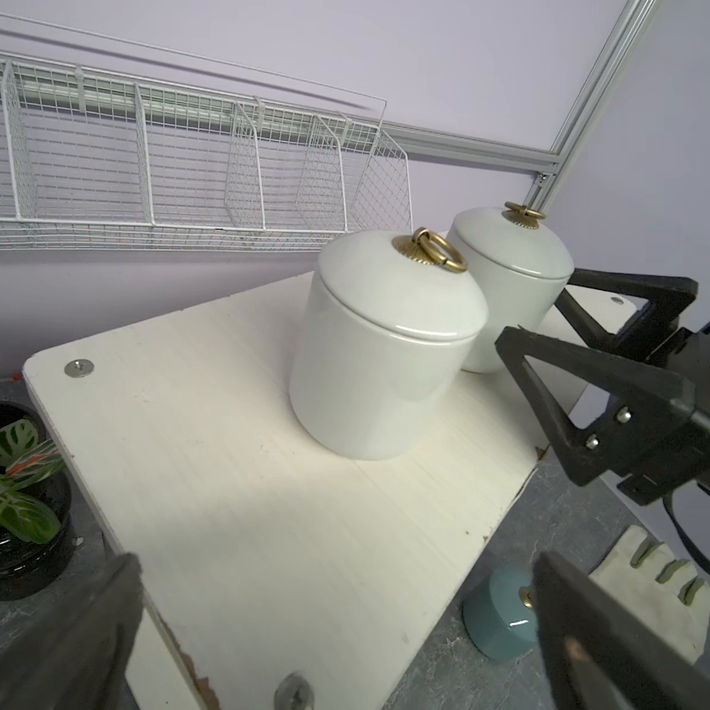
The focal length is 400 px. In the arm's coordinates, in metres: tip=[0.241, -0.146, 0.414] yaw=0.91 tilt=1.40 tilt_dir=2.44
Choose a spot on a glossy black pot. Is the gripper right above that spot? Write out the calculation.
Glossy black pot: pixel (13, 565)
Spot straight below the gripper: (287, 662)
Gap right in the picture ≈ -0.221 m
Gap up in the picture ≈ 0.140 m
Picture right, in the arm's axes = (cos(yaw), sin(yaw)) = (cos(0.91), sin(0.91)) = (0.614, 0.790)
Picture up, in the arm's axes = (-sin(yaw), cos(yaw)) = (-0.790, 0.614)
Move = gap right × picture right + gap up × picture up = -0.221 × (0.614, 0.790) + 0.140 × (-0.790, 0.614) = (-0.246, -0.089) m
Goal = tip + move = (0.241, -0.146) + (-0.246, -0.089) = (-0.005, -0.235) m
Distance to move = √((-0.246)² + (-0.089)²) = 0.262 m
Lined up (within 0.02 m)? 0.262 ≥ 0.02, so no
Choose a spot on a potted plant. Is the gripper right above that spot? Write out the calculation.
Potted plant: pixel (1, 486)
Spot straight below the gripper: (287, 662)
Gap right in the picture ≈ -0.171 m
Gap up in the picture ≈ 0.106 m
Picture right, in the arm's axes = (cos(yaw), sin(yaw)) = (cos(0.91), sin(0.91)) = (0.614, 0.790)
Picture up, in the arm's axes = (-sin(yaw), cos(yaw)) = (-0.790, 0.614)
Move = gap right × picture right + gap up × picture up = -0.171 × (0.614, 0.790) + 0.106 × (-0.790, 0.614) = (-0.189, -0.070) m
Goal = tip + move = (0.241, -0.146) + (-0.189, -0.070) = (0.052, -0.216) m
Distance to move = √((-0.189)² + (-0.070)²) = 0.202 m
Lined up (within 0.02 m)? 0.202 ≥ 0.02, so no
